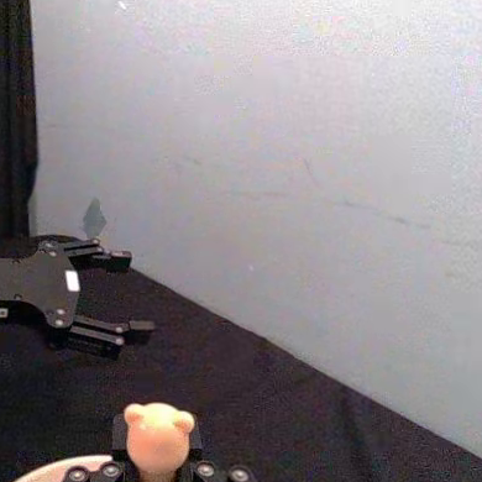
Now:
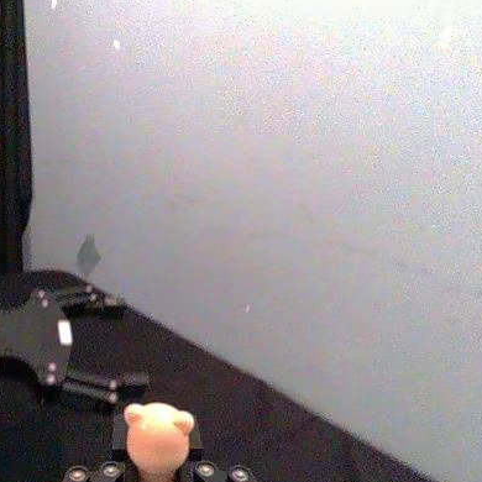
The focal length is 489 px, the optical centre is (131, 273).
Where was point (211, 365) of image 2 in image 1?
[214, 323]
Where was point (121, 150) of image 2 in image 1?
[127, 112]
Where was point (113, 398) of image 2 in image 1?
[119, 341]
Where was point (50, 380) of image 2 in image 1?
[58, 323]
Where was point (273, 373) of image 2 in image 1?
[274, 331]
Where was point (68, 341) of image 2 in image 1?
[75, 289]
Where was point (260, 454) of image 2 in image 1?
[259, 403]
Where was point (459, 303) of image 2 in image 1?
[457, 257]
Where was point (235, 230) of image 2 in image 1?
[239, 190]
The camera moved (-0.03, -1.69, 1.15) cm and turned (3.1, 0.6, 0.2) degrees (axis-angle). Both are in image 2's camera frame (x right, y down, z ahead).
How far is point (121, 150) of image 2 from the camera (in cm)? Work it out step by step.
In image 1: (127, 112)
Lens distortion: small
Without the rotation = (127, 112) rotated by (-3.1, -0.6, -0.2) degrees = (121, 141)
Disparity in y = 141 - 150 = -9 px, too small to triangulate
Depth by eye ≈ 71.1 cm
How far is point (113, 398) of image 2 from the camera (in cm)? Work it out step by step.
In image 1: (119, 341)
Lens distortion: small
Without the rotation = (119, 341) rotated by (-3.1, -0.6, -0.2) degrees = (114, 368)
Disparity in y = 368 - 398 = -30 px
Pixels from centre = 368 - 273 = 95 px
Depth = (focal length · move down - pixels from centre · move ahead) / disparity = (489 · (-1.69) - 95 · 1.15) / (-30) = (-826.41 - 109.25) / (-30) = -935.66 / (-30) = 31.2 cm
